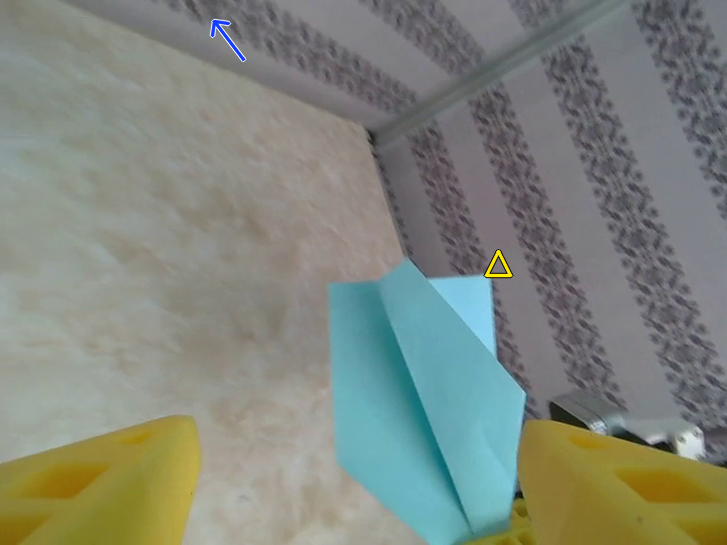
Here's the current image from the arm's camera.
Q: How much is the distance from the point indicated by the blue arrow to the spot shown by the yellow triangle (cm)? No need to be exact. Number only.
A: 57
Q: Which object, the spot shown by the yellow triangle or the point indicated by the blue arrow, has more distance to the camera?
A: spot shown by the yellow triangle
